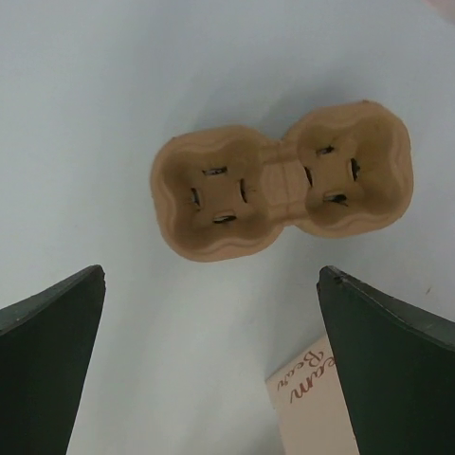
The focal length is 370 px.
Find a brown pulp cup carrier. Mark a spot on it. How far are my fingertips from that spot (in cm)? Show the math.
Where the fingertips would meet: at (209, 272), depth ≈ 14.9 cm
Brown pulp cup carrier: at (230, 185), depth ≈ 34.1 cm
Forward = object depth − fingertip depth = 34.1 − 14.9 = 19.2 cm
Right of the fingertips ≈ 1.8 cm
Down from the fingertips ≈ -5.8 cm
Total distance = √(forward² + right² + down²) = √(19.2² + 1.8² + (-5.8)²) = 20.1 cm
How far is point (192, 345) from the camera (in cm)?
38.4
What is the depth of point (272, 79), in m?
0.366
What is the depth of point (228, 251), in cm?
30.4
